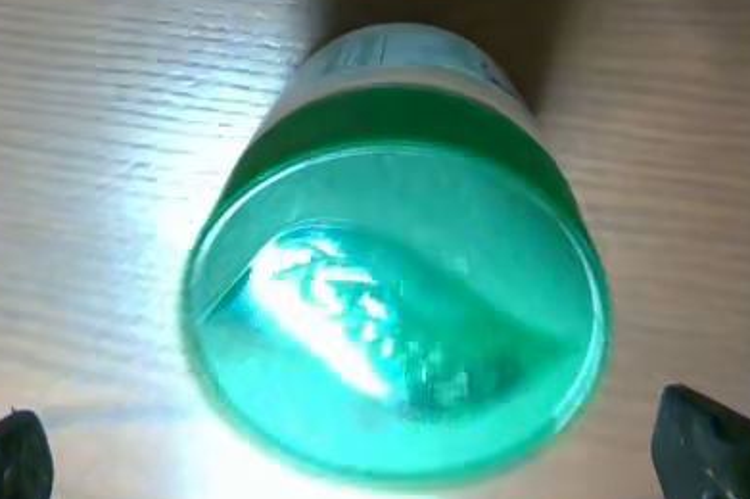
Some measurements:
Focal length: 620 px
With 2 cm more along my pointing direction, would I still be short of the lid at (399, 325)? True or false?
False
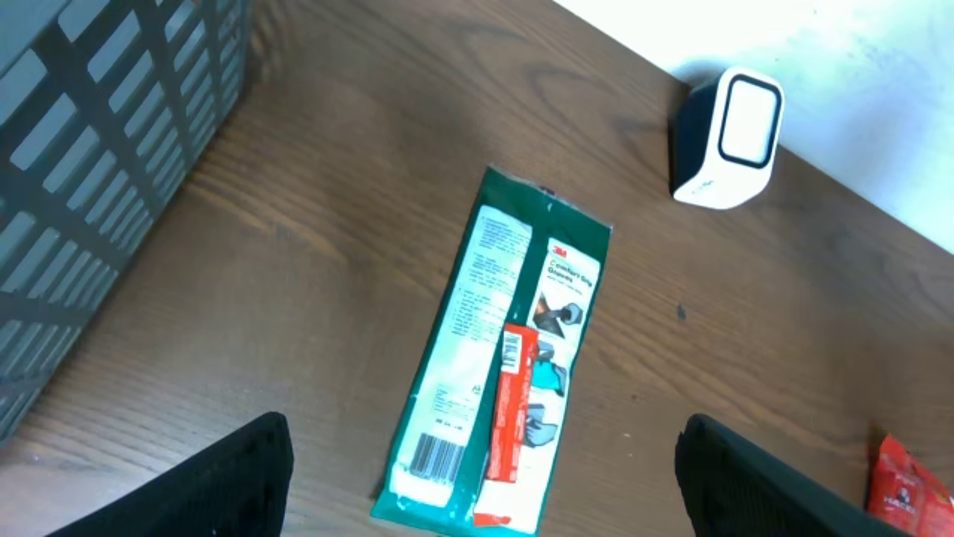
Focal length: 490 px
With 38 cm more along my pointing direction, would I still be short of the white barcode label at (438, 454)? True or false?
False
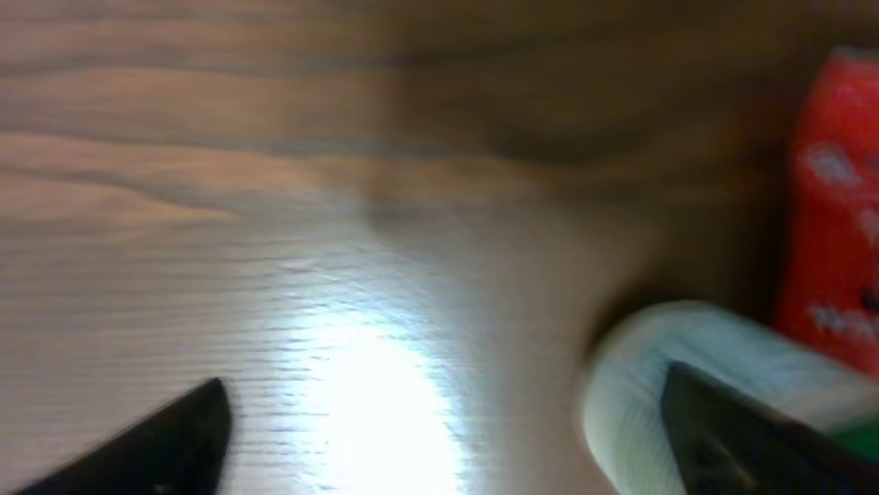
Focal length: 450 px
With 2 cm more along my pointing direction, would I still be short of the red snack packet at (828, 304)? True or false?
True
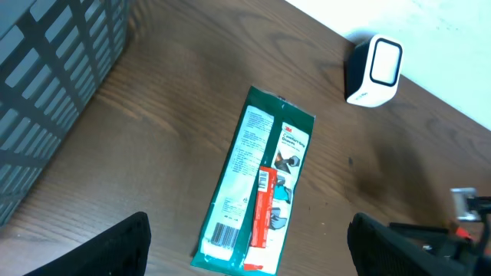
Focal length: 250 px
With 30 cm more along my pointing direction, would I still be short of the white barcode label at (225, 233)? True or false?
False
